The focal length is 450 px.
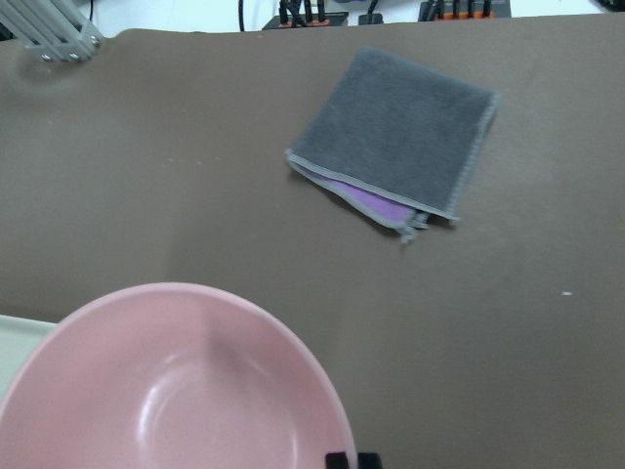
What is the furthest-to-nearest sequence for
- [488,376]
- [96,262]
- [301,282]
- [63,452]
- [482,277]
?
[96,262] → [301,282] → [482,277] → [488,376] → [63,452]

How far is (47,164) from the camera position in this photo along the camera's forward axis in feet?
1.362

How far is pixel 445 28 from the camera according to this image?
378 millimetres

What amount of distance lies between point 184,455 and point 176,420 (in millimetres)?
15

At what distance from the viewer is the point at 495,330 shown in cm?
29.1

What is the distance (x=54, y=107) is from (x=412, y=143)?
1.129ft

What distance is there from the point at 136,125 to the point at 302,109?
0.154 m

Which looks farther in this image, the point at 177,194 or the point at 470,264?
the point at 177,194

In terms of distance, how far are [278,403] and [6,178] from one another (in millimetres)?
375

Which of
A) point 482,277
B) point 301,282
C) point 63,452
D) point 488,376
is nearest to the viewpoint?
point 63,452

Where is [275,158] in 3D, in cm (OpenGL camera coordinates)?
(-3.1, 6.1, -36.8)

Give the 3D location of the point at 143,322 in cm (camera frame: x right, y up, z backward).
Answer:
(-7.0, -3.7, -18.5)

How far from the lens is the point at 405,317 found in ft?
1.001

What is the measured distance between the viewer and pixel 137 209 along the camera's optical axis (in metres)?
0.379

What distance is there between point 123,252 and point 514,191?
30.4cm

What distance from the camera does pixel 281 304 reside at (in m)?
0.326

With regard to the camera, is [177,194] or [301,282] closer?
[301,282]

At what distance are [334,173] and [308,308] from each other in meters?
0.103

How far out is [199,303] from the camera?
183 millimetres

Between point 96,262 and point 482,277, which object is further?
point 96,262

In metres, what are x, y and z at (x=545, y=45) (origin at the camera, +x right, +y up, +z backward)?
(0.182, 0.147, -0.354)

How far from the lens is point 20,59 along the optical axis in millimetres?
470

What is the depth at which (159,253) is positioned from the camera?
360 millimetres
